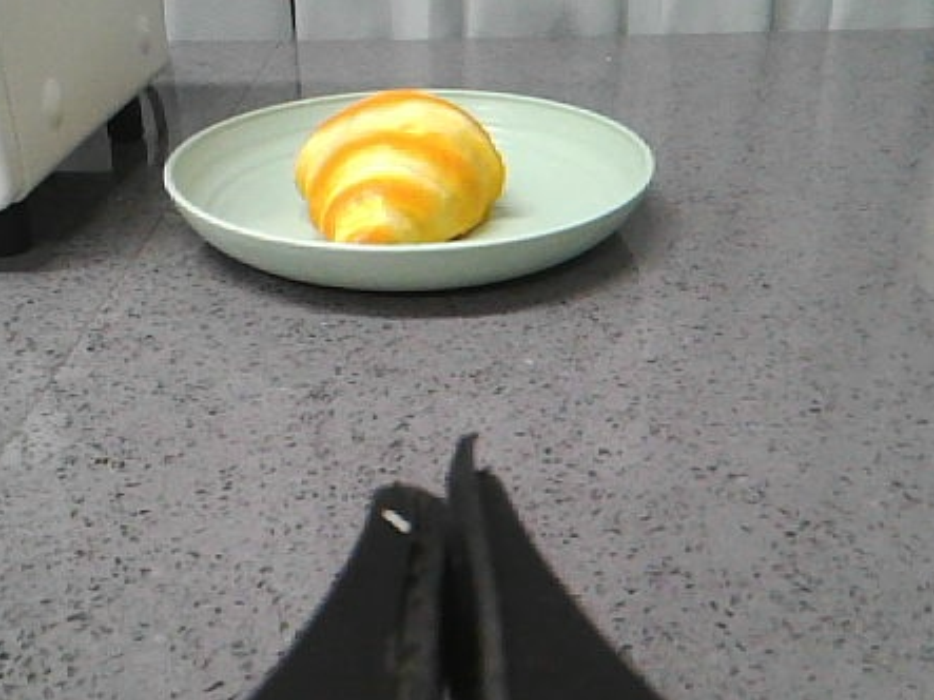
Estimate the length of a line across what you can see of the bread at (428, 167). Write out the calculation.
Real span ≈ 8.1 cm
Edges: (296, 167), (502, 167)
Span in the image = 502 − 296 = 206 px
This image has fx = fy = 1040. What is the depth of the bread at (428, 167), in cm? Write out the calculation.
Distance from the camera = focal length × real span ÷ span in the image = 1040 × 8.1 ÷ 206 = 40.9 cm
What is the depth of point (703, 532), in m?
0.25
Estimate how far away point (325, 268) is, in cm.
35.1
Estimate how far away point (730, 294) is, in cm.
36.6
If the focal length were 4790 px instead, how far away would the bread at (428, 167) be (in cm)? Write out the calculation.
Distance from the camera = focal length × real span ÷ span in the image = 4790 × 8.1 ÷ 206 = 188.3 cm
